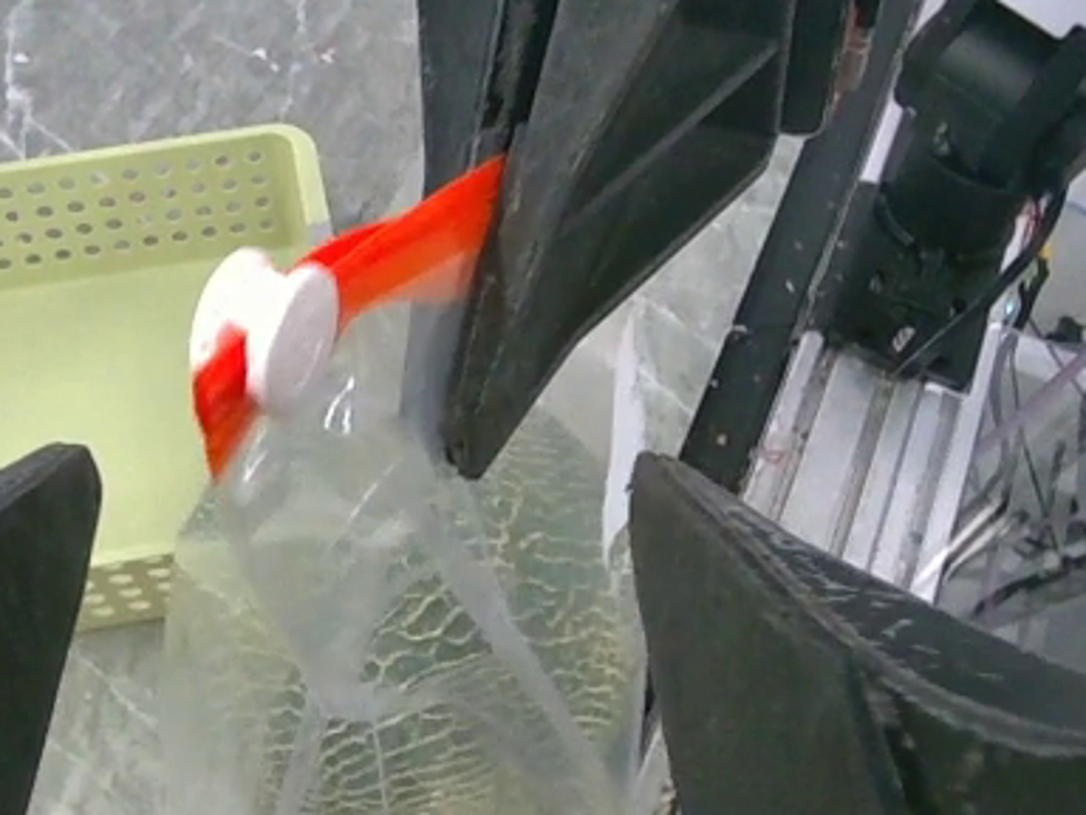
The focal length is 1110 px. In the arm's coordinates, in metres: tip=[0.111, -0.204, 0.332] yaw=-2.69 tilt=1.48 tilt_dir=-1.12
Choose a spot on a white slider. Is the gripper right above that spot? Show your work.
White slider: at (284, 309)
Spot straight below the gripper: (413, 494)
Offset right in the image ≈ -0.013 m
Offset up in the image ≈ -0.006 m (as if seen from straight overhead; perspective puts the point's pixel above the landing spot)
Image right, in the arm's axes = (cos(yaw), sin(yaw)) = (cos(-2.69), sin(-2.69)) = (-0.900, -0.436)
Image up, in the arm's axes = (-sin(yaw), cos(yaw)) = (0.436, -0.900)
Move = offset right × image right + offset up × image up = -0.013 × (-0.900, -0.436) + (-0.006) × (0.436, -0.900) = (0.009, 0.011) m
Target = tip + move = (0.111, -0.204) + (0.009, 0.011) = (0.120, -0.193) m
Length of the move = √(0.009² + 0.011²) = 0.014 m
Lined up (within 0.02 m)? 0.014 < 0.02, so yes
